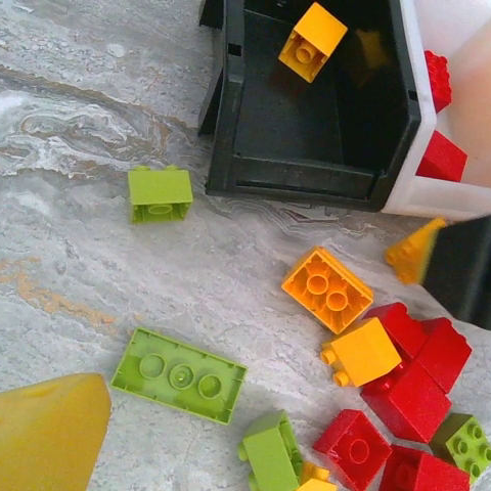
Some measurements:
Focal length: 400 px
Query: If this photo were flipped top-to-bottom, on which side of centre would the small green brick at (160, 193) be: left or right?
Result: left
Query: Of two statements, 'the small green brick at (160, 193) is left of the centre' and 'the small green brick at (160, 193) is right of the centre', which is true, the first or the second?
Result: the first
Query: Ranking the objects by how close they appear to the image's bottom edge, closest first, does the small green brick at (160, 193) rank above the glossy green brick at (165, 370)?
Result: no
